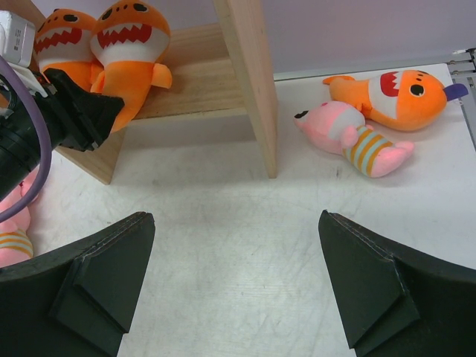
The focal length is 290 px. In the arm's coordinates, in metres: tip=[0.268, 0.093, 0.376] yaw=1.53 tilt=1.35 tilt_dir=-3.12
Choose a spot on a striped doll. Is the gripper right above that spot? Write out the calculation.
Striped doll: pixel (336, 128)
Where the gripper would land: (296, 292)
Error right in the image ~ 0.098 m
Error up in the image ~ 0.254 m
Image right, in the arm's axes = (cos(yaw), sin(yaw)) = (cos(1.53), sin(1.53)) = (0.041, 0.999)
Image up, in the arm's axes = (-sin(yaw), cos(yaw)) = (-0.999, 0.041)
Move = error right * image right + error up * image up = 0.098 * (0.041, 0.999) + 0.254 * (-0.999, 0.041) = (-0.250, 0.108) m
New position = tip + move = (0.268, 0.093) + (-0.250, 0.108) = (0.018, 0.201) m
Length of the move = sqrt((-0.250)**2 + 0.108**2) = 0.272 m
Lined up (within 0.02 m)? 0.272 >= 0.02, so no
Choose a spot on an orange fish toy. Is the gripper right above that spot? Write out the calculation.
Orange fish toy: pixel (63, 36)
Where the gripper would land: (296, 292)
Error right in the image ~ -0.288 m
Error up in the image ~ 0.336 m
Image right, in the arm's axes = (cos(yaw), sin(yaw)) = (cos(1.53), sin(1.53)) = (0.041, 0.999)
Image up, in the arm's axes = (-sin(yaw), cos(yaw)) = (-0.999, 0.041)
Move = error right * image right + error up * image up = -0.288 * (0.041, 0.999) + 0.336 * (-0.999, 0.041) = (-0.347, -0.274) m
New position = tip + move = (0.268, 0.093) + (-0.347, -0.274) = (-0.079, -0.181) m
Length of the move = sqrt((-0.347)**2 + (-0.274)**2) = 0.442 m
Lined up (within 0.02 m)? 0.442 >= 0.02, so no
